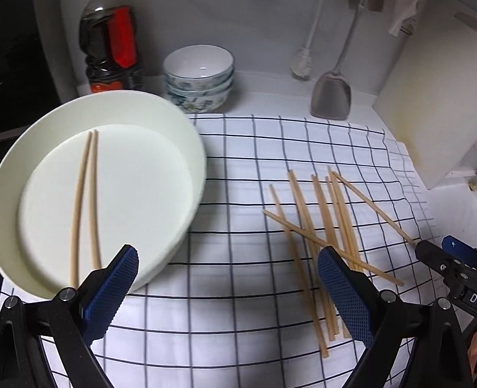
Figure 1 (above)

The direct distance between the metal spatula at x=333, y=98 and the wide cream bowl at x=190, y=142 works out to 30 cm.
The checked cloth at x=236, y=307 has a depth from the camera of 23 cm.
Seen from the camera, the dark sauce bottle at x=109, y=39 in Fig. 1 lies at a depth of 24 cm.
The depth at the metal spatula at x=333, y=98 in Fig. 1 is 39 cm.
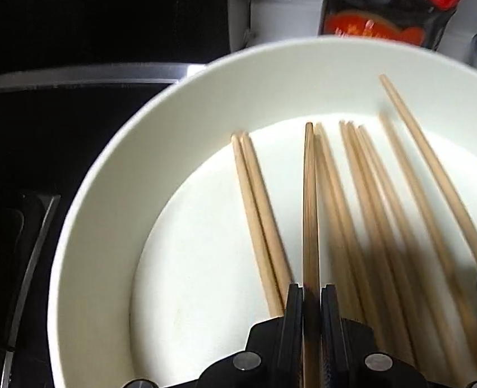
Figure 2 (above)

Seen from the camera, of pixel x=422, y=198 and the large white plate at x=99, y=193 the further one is pixel x=422, y=198.
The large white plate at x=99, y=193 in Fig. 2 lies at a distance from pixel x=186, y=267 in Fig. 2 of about 6 cm.
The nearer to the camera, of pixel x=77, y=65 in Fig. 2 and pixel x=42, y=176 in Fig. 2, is pixel x=42, y=176 in Fig. 2.
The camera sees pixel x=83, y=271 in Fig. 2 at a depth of 14 cm.
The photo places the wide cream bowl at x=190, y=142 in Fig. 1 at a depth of 26 cm.
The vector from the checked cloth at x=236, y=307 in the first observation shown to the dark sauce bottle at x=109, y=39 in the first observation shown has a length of 40 cm.
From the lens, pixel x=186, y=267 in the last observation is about 18 cm away.
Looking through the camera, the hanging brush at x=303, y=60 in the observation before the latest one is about 40 cm away.
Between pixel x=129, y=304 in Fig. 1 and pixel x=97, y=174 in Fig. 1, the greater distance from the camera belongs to pixel x=97, y=174 in Fig. 1.
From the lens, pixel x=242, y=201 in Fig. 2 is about 20 cm away.
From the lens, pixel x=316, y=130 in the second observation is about 22 cm away.
